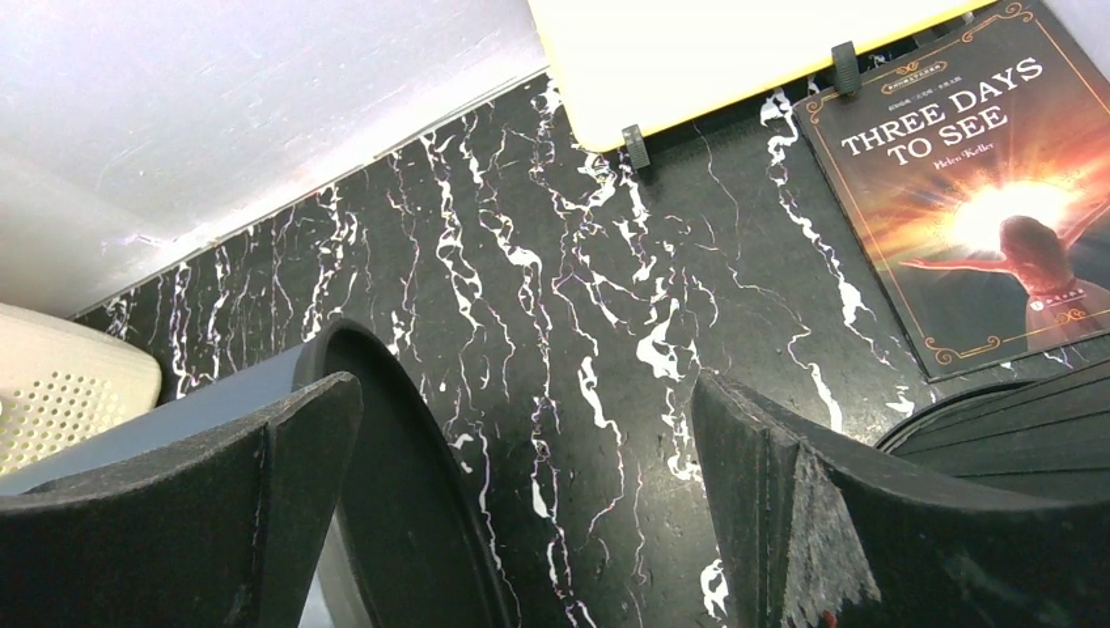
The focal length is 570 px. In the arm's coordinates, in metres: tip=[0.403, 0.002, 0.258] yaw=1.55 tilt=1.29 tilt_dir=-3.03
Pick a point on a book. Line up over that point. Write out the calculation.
Book: pixel (961, 151)
Going straight down, the gripper lands at: (697, 478)
Error right in the image ≈ 0.184 m
Error up in the image ≈ 0.182 m
Image right, in the arm's axes = (cos(yaw), sin(yaw)) = (cos(1.55), sin(1.55)) = (0.021, 1.000)
Image up, in the arm's axes = (-sin(yaw), cos(yaw)) = (-1.000, 0.021)
Move = error right · image right + error up · image up = 0.184 · (0.021, 1.000) + 0.182 · (-1.000, 0.021) = (-0.178, 0.188) m
Target = tip + move = (0.403, 0.002) + (-0.178, 0.188) = (0.225, 0.190) m
Length of the move = √((-0.178)² + 0.188²) = 0.259 m
Already lined up (within 0.02 m)? 0.259 ≥ 0.02, so no
